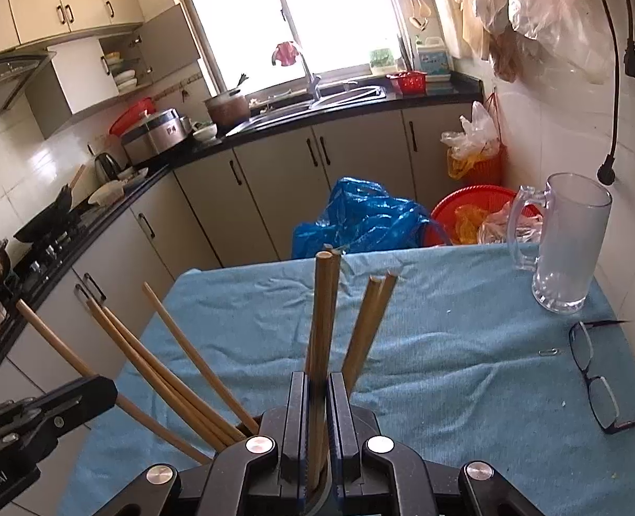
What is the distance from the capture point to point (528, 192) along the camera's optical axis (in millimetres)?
288

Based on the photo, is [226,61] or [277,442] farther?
[226,61]

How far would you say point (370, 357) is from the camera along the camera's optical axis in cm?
33.2

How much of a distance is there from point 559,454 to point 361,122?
122.9cm

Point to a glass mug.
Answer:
(568, 245)

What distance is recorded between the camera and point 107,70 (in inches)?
48.10

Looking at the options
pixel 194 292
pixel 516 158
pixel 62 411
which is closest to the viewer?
pixel 62 411

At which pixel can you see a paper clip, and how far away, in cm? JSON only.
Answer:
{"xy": [549, 352], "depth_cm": 26.9}

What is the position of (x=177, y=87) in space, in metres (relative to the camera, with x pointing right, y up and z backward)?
(-0.836, 1.074, -1.635)

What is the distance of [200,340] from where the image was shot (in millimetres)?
425

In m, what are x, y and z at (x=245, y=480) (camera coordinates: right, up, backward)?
(-0.016, -0.050, -0.058)

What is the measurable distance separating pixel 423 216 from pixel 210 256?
4.257 ft

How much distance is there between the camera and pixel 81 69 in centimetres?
104.9

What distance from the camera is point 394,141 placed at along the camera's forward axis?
1.212 metres

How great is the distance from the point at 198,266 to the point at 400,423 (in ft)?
4.871

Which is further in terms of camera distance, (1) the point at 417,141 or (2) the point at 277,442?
(1) the point at 417,141

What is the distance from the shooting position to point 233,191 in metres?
1.471

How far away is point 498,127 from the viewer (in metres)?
0.931

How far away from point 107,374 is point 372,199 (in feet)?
3.444
